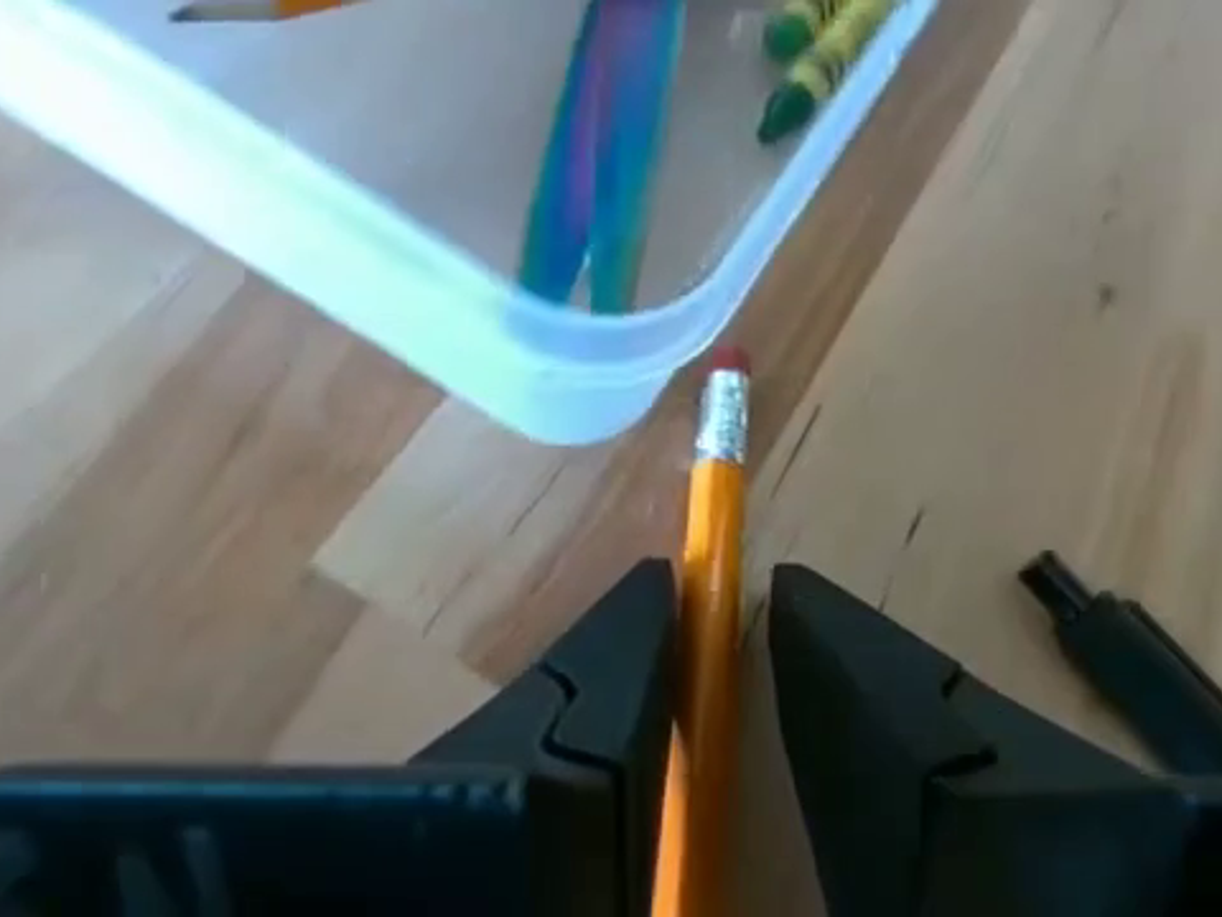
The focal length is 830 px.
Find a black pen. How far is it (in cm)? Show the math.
Position in the image: (1149, 676)
Endpoints: (1116, 709), (1180, 647)
Span in the image = √((1180 − 1116)² + (709 − 647)²) = 89 px
Actual span ≈ 1.0 cm
Distance from the camera = focal length × actual span / span in the image = 830 × 1.0 / 89 = 9.3 cm
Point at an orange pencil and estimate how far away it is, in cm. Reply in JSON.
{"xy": [714, 520], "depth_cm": 9.4}
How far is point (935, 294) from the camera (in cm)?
11.1
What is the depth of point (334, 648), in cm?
8.6
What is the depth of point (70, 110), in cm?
10.2
